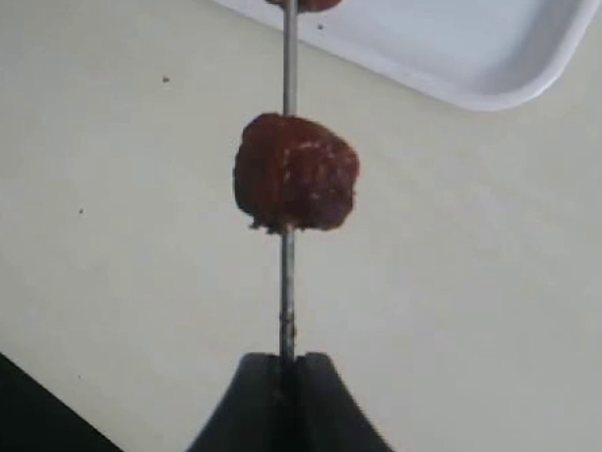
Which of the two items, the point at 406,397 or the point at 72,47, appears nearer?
the point at 406,397

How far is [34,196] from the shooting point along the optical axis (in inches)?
13.01

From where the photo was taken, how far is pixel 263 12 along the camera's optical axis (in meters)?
0.287

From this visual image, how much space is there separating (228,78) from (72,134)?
8.5 cm

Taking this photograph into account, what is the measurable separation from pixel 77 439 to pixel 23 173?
0.139 meters

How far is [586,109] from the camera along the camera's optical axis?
0.878ft

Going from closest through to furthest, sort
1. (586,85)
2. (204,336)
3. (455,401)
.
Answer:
(586,85) → (455,401) → (204,336)

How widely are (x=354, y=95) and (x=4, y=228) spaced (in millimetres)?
189

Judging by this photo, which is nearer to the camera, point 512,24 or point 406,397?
point 512,24

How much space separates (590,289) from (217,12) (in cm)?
19.8

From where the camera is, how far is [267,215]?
0.105 m

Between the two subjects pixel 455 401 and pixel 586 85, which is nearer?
pixel 586 85

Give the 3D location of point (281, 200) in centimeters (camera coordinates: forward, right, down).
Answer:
(10.3, -0.3, -0.4)

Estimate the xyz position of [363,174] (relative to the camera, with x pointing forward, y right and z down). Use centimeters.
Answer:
(29.0, 2.7, -2.2)

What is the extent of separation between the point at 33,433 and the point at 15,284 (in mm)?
85

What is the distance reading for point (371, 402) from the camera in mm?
297

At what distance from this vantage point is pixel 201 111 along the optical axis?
1.003 feet

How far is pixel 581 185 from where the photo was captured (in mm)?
270

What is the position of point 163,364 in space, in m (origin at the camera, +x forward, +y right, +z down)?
(0.320, -0.066, 0.067)

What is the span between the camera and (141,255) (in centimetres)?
31.9

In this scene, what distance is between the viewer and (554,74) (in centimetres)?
26.2

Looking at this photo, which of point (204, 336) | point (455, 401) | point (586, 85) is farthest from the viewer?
point (204, 336)

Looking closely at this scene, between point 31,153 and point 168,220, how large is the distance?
0.080 metres
